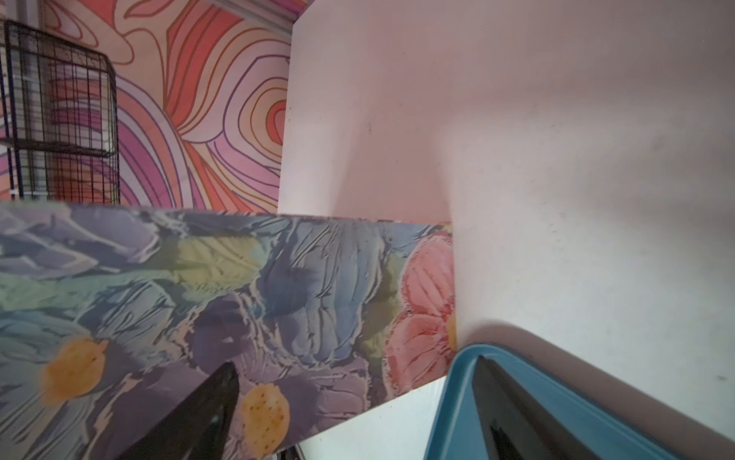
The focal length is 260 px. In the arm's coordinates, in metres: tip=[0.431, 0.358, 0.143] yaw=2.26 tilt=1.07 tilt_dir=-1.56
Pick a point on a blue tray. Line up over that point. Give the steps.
Blue tray: pixel (608, 436)
Going straight down, the gripper lands at: (517, 329)
Gap right in the picture ≈ 0.040 m
Gap up in the picture ≈ -0.041 m
Picture right, in the arm's axes = (cos(yaw), sin(yaw)) = (cos(2.26), sin(2.26)) = (-0.636, 0.772)
Picture up, in the arm's axes = (-sin(yaw), cos(yaw)) = (-0.772, -0.636)
Move = gap right × picture right + gap up × picture up = 0.040 × (-0.636, 0.772) + (-0.041) × (-0.772, -0.636) = (0.006, 0.057) m
New position = tip + move = (0.431, 0.358) + (0.006, 0.057) = (0.437, 0.415) m
Length of the move = √(0.006² + 0.057²) = 0.057 m
Lined up before moving (within 0.02 m)? 0.057 ≥ 0.02, so no
